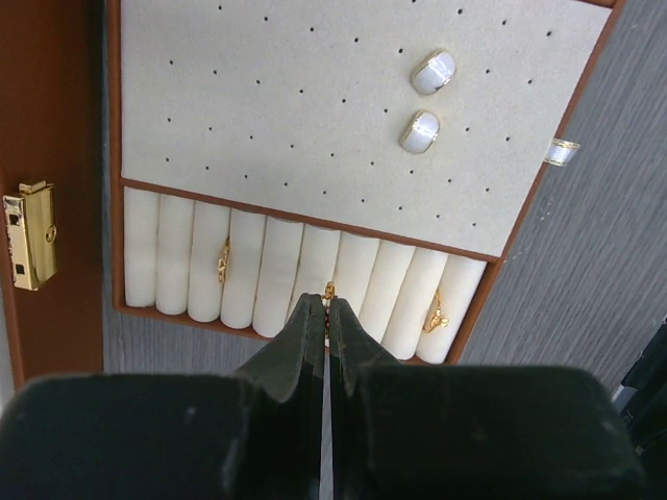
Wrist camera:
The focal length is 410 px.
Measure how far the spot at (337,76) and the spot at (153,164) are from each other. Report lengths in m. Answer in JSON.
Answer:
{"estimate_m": 0.073}
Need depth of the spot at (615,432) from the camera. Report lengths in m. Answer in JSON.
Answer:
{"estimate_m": 0.031}
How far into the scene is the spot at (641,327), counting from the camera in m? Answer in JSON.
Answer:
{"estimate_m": 0.203}
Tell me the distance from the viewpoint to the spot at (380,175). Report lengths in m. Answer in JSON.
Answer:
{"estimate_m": 0.147}
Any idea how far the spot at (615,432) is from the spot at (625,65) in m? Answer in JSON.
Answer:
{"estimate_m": 0.168}
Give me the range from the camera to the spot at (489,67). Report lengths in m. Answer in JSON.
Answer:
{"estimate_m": 0.130}
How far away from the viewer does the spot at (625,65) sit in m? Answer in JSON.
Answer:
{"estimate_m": 0.150}
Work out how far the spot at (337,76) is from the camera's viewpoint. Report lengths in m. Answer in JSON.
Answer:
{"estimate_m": 0.133}
